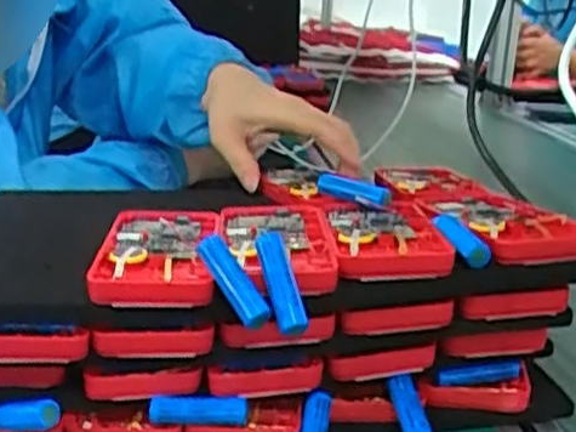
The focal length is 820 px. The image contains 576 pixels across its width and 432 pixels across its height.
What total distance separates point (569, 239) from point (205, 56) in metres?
0.374

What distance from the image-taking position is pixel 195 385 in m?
0.432

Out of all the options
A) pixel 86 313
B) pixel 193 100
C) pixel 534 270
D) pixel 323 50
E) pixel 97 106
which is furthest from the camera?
pixel 323 50

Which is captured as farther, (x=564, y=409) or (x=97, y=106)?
(x=97, y=106)

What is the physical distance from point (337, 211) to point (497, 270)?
4.87 inches

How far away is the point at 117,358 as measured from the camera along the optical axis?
1.347 ft

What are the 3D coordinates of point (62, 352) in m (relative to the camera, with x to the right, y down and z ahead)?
(-0.109, 0.066, 0.393)

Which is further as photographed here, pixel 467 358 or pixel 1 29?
pixel 1 29

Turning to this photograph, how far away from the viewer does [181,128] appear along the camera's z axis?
0.725m

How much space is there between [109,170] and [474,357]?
443mm

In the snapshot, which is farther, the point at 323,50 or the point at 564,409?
the point at 323,50

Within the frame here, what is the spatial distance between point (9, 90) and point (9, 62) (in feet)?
0.130

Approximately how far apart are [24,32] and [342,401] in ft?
1.803

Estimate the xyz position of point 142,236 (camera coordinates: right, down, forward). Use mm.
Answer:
(-85, 12, 473)

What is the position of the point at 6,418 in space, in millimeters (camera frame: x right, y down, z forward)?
(-144, 104, 415)

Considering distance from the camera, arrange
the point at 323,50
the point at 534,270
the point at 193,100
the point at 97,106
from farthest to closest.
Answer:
the point at 323,50 → the point at 97,106 → the point at 193,100 → the point at 534,270

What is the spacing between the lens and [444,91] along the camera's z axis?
81.07 inches

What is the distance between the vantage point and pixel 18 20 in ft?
2.667

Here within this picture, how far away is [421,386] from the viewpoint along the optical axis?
0.473m

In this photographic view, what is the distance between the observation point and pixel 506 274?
445mm

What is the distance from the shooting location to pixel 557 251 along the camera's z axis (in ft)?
1.450

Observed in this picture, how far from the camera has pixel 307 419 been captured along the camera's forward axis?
44.0cm

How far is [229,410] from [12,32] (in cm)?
54.5
